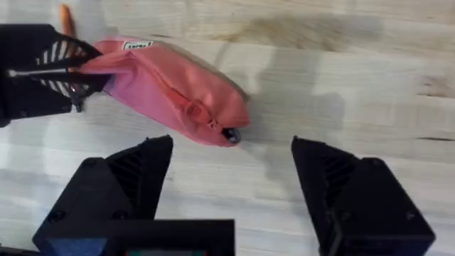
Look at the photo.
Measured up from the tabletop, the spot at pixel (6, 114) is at 0.14 m.
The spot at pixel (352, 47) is 0.00 m above the tabletop.
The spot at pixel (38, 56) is 0.12 m above the tabletop.
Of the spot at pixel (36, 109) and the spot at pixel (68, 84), the spot at pixel (36, 109) is higher.
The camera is 0.36 m above the tabletop.
